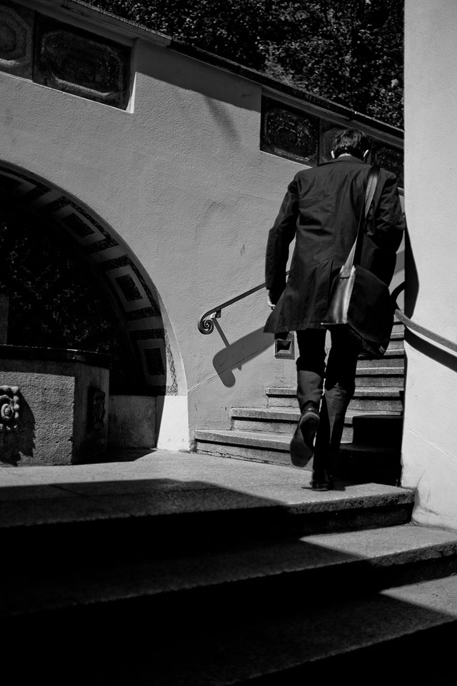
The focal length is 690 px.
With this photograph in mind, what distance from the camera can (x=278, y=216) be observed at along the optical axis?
3705 millimetres

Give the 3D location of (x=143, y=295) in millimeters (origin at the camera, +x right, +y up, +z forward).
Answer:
(-704, 392, 5730)

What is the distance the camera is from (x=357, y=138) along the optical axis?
145 inches

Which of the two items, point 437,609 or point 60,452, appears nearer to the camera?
point 437,609

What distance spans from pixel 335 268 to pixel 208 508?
1337mm

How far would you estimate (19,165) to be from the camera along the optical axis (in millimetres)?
4914

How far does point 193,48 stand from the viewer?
5.78m

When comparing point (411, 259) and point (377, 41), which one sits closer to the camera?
point (411, 259)

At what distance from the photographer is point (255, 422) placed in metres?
5.64

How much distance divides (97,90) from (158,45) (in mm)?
701

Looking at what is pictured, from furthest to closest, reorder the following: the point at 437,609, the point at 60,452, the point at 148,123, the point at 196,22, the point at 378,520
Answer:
the point at 196,22
the point at 148,123
the point at 60,452
the point at 378,520
the point at 437,609

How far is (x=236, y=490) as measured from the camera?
135 inches

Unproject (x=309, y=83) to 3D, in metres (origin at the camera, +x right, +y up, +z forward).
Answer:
(1.62, 5.19, 13.79)

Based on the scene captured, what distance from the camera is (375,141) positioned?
7.09 m

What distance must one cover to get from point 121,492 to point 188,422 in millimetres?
2379

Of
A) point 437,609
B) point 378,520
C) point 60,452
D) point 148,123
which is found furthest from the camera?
point 148,123

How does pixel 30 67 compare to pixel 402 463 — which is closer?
pixel 402 463

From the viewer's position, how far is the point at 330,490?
350cm

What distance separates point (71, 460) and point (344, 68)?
12.0m

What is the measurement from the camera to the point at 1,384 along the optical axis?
13.6 ft

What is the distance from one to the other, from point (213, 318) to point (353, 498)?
2.74 metres

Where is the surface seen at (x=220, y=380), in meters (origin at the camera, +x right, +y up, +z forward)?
(-0.07, -0.32, 5.88)

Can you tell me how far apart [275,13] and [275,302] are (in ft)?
37.5
